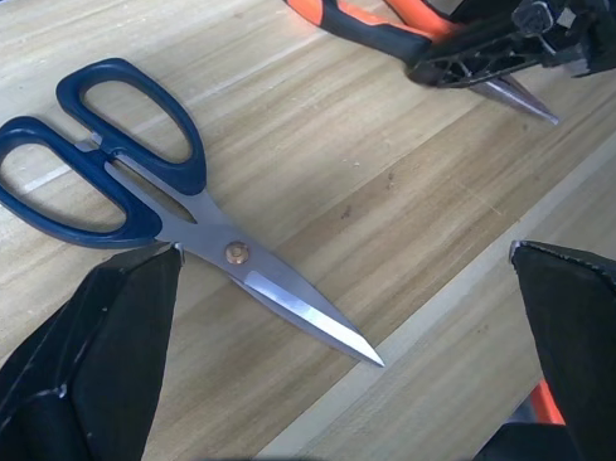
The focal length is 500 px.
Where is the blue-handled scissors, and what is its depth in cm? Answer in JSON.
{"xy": [212, 238], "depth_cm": 19.8}
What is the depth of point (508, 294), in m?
0.218
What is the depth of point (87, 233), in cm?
19.1
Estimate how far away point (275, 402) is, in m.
0.184
